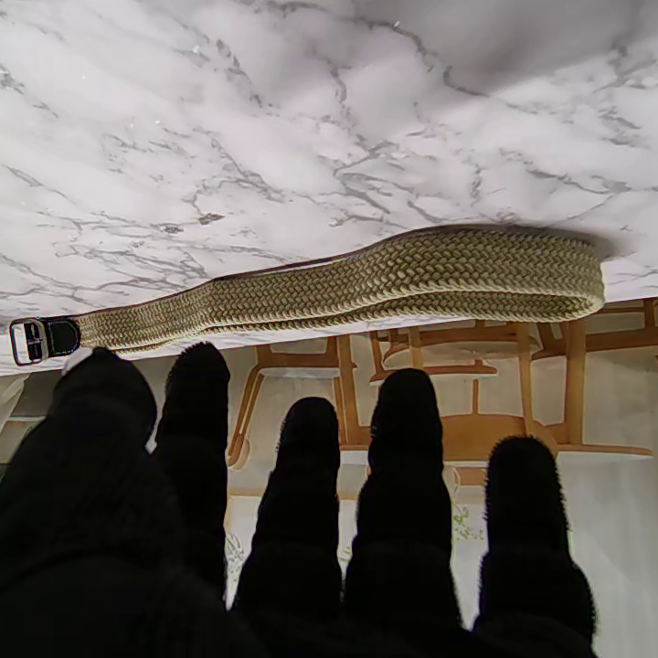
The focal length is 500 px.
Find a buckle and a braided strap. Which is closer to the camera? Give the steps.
Buckle: at (29, 336), depth: about 44.3 cm
Braided strap: at (476, 272), depth: about 24.7 cm
Compare the depths: 24.7 < 44.3
Closer: braided strap
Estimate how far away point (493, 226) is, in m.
0.249
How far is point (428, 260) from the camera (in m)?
0.251
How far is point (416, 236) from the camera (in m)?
0.256
